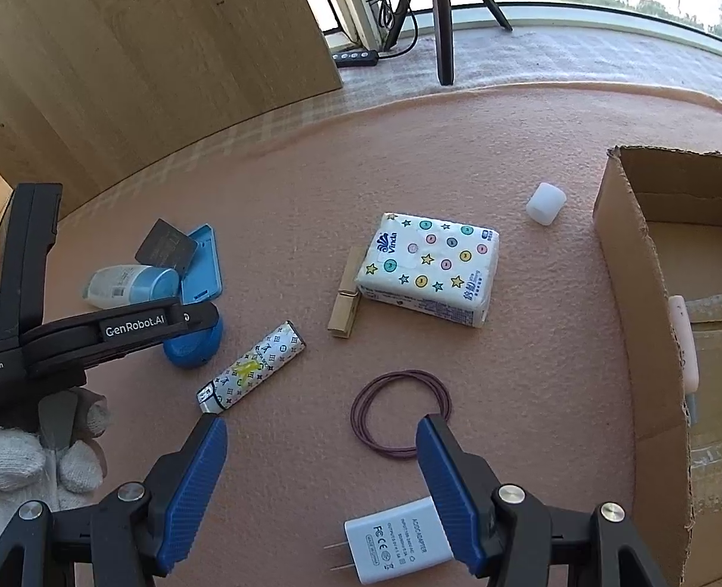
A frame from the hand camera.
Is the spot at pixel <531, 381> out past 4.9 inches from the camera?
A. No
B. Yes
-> B
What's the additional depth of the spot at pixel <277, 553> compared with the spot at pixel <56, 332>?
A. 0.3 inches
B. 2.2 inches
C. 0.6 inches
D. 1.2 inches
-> B
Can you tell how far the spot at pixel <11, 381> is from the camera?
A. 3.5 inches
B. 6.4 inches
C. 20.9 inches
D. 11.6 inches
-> A
